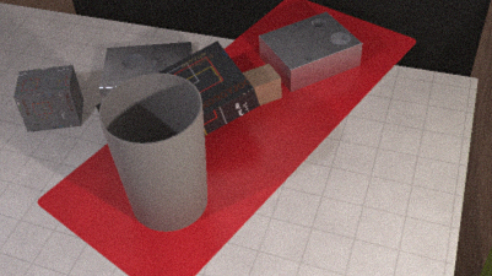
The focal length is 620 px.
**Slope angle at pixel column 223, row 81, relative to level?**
12°

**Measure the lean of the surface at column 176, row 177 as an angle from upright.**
3°

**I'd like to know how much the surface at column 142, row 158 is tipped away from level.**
88°

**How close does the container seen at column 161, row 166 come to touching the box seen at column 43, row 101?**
6.4 inches

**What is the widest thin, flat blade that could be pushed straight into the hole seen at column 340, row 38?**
1.3 inches

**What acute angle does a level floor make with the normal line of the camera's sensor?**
46°

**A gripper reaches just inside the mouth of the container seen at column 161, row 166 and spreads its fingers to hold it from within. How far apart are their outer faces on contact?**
4.8 inches

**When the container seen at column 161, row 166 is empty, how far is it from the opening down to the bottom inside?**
6.9 inches

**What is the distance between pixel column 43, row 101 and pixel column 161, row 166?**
12.2 inches

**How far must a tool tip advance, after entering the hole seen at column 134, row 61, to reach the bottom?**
0.4 inches

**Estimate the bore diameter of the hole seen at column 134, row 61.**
1.6 inches

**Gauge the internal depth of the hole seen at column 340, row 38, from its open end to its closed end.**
0.6 inches

